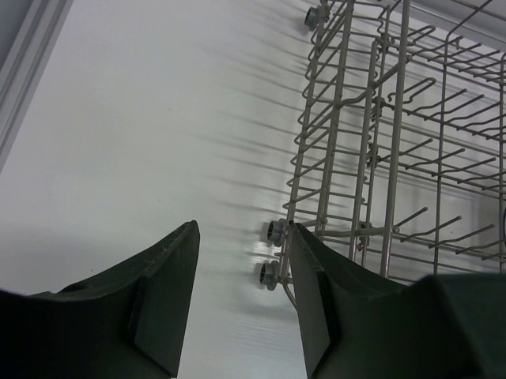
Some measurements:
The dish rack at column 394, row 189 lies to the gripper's right.
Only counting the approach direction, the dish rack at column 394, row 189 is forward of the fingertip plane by 3.6 centimetres.
